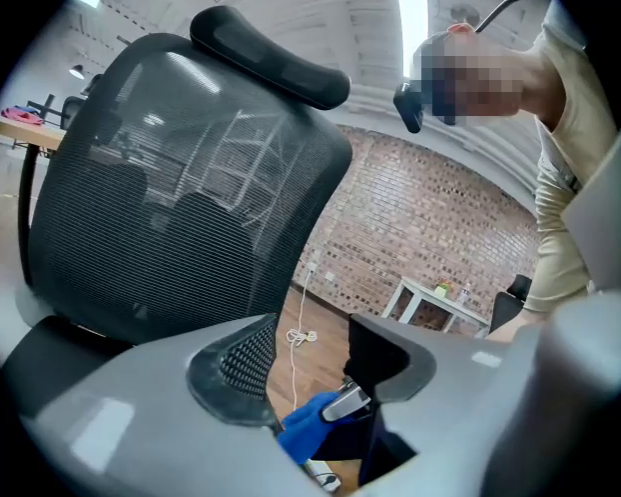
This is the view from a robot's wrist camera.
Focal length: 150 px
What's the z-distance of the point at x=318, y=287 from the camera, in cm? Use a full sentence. Along the camera's viewing axis, the point at x=318, y=287 is 174.6 cm out.
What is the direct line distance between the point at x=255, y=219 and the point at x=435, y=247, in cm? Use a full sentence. Measured in 3D, the distance from the point at x=255, y=219 to the point at x=435, y=247 is 181.6 cm.
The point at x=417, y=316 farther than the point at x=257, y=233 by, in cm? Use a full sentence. From the camera, the point at x=417, y=316 is more distant than the point at x=257, y=233 by 111.3 cm.
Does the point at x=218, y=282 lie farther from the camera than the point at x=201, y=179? Yes
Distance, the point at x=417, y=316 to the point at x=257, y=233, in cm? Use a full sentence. From the point at x=417, y=316 to the point at x=257, y=233 it is 181.4 cm.
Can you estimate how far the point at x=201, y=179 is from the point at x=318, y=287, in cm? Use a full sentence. The real-world distance between the point at x=318, y=287 and the point at x=201, y=179 is approximately 169.3 cm.
